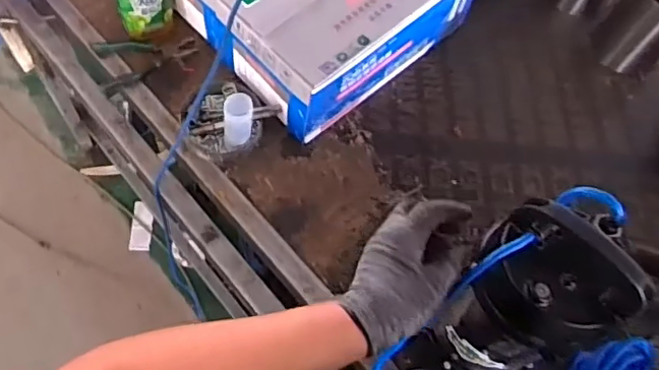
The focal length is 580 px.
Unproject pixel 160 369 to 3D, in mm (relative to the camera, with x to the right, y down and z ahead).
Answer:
(-132, 142, 453)

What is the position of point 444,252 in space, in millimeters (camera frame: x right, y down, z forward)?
(101, 60, 586)

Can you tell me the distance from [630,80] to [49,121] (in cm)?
163.0

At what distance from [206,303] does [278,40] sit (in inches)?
38.92

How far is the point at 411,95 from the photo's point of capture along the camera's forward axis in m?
1.076

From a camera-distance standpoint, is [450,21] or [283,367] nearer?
[283,367]

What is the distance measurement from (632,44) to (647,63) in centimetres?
4.3

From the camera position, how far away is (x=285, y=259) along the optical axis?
0.909 metres

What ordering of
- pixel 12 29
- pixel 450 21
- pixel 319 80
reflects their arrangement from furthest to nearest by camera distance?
pixel 12 29
pixel 450 21
pixel 319 80

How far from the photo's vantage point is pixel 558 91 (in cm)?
109.8

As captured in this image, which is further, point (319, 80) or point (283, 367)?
point (319, 80)

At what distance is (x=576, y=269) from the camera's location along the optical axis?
0.603 metres

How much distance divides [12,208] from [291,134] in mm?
1169

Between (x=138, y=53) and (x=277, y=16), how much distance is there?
31.3cm

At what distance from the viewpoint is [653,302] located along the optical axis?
1.885 feet

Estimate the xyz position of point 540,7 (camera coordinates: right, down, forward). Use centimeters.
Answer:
(39.7, -34.7, 119.7)

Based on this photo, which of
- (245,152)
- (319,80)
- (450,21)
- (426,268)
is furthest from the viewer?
(450,21)

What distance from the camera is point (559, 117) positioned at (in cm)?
108.5

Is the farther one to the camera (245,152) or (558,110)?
(558,110)

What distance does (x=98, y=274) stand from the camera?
1.647 meters

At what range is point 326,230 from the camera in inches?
36.80

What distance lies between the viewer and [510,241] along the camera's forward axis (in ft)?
1.922

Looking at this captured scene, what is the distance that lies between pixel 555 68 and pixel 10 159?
159.2 centimetres
